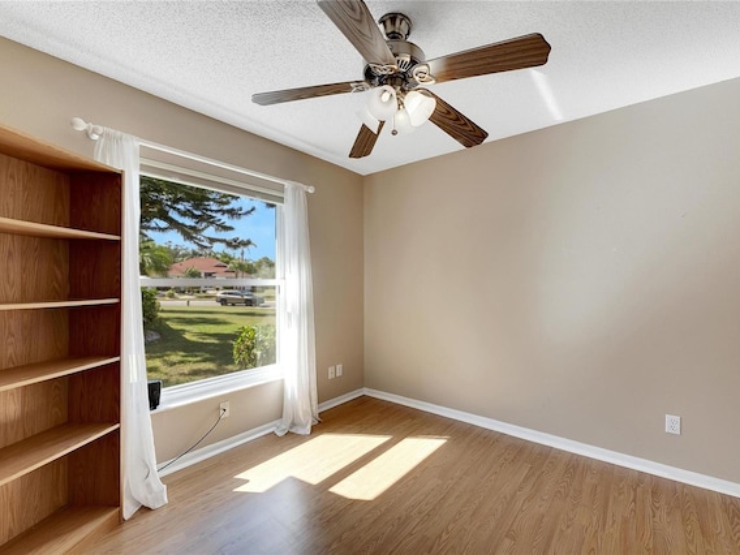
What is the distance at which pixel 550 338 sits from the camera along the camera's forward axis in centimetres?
270

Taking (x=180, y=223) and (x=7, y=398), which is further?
(x=180, y=223)

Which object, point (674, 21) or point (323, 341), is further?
point (323, 341)

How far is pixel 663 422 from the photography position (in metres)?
2.26

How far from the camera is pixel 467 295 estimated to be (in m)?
3.18

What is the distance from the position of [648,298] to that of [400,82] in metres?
2.15

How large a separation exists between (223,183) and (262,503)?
87.3 inches

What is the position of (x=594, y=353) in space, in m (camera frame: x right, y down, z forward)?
(1.64, 0.56, 2.51)

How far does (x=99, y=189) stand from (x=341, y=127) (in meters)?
1.67

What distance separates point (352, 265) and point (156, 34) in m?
2.49

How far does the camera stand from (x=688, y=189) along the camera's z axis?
2193 millimetres

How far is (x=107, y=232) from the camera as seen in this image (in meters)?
1.90

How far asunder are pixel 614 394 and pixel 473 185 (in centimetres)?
196

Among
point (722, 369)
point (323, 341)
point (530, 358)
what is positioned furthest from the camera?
point (323, 341)

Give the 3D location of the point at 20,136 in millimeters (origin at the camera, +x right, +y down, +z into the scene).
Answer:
(-1461, -590, 1462)

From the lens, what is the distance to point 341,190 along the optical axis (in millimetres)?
3682

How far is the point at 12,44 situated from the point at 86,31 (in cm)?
42

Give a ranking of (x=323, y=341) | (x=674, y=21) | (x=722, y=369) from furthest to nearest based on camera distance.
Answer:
(x=323, y=341)
(x=722, y=369)
(x=674, y=21)

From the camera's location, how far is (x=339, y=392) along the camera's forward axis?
3.65 m

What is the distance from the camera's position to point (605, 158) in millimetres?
2482

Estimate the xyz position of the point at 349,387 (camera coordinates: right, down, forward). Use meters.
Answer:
(-0.22, 1.20, 3.78)

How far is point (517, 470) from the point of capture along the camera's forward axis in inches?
93.3

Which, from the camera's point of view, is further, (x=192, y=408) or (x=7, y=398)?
(x=192, y=408)
